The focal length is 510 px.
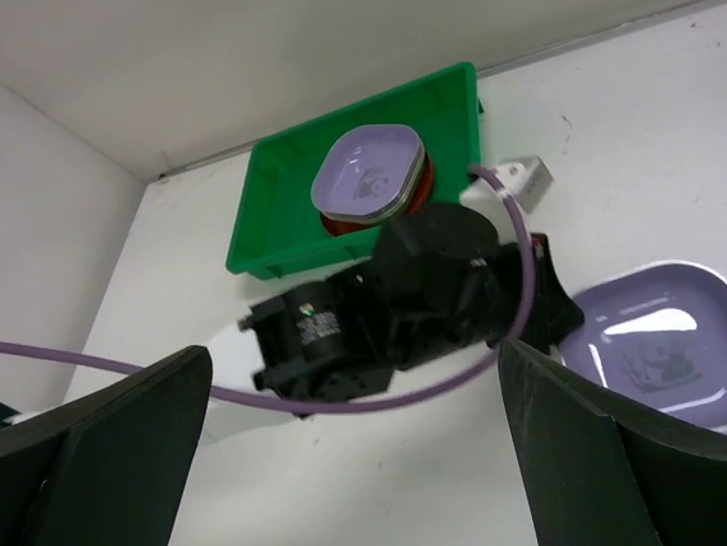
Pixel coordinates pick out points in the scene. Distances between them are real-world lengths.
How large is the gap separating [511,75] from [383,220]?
0.935 ft

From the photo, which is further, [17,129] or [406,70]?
[17,129]

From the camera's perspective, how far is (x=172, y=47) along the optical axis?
799mm

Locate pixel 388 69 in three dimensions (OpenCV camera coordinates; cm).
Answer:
(3.9, -31.3, 78.1)

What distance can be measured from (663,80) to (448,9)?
0.29 m

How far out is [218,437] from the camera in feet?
1.06

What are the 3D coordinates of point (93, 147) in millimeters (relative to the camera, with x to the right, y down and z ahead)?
(-554, -259, 1042)

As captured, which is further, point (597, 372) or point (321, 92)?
point (321, 92)

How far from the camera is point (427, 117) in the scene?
731mm

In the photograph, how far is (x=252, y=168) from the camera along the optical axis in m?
0.79

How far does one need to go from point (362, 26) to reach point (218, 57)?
0.794 feet

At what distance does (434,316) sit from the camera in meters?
0.32

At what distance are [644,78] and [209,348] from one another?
1.887ft

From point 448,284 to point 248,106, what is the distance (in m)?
0.70

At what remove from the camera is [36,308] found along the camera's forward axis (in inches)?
34.98

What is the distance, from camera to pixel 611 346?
0.46 metres

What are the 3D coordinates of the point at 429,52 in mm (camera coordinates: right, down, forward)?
(98, -324, 747)

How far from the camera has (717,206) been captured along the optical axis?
478 millimetres

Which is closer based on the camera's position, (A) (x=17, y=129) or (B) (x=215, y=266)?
(B) (x=215, y=266)

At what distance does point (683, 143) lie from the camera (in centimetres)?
52.6

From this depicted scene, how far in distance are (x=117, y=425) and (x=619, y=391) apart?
0.44 metres

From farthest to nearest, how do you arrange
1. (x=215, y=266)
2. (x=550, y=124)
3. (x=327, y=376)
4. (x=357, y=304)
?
(x=215, y=266) → (x=550, y=124) → (x=357, y=304) → (x=327, y=376)

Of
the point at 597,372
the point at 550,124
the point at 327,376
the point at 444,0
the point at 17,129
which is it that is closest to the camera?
the point at 327,376
